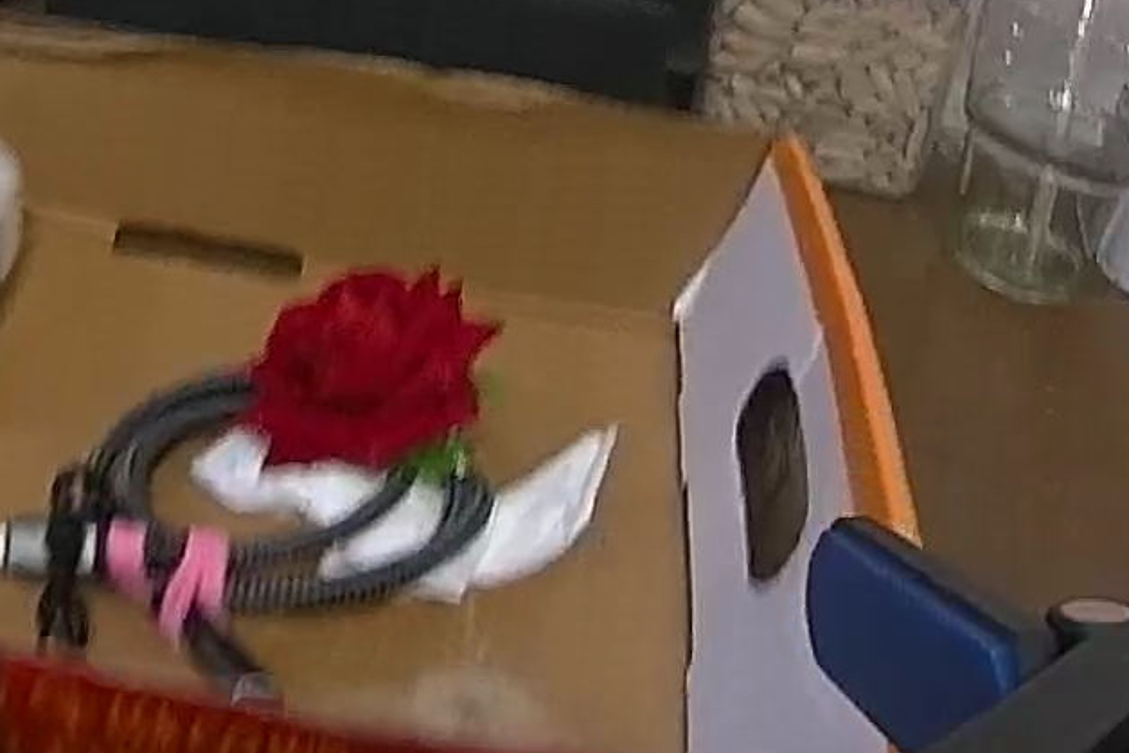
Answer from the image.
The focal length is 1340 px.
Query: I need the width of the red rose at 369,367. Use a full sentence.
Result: A grasp on the red rose at 369,367 requires a jaw opening of about 0.050 meters.
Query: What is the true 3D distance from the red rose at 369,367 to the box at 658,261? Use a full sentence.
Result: The red rose at 369,367 and the box at 658,261 are 0.129 meters apart.
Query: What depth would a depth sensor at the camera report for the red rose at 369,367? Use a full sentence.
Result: From the lens, the red rose at 369,367 is about 0.298 meters away.
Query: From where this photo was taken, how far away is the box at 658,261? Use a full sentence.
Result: The camera depth at the box at 658,261 is 0.393 meters.
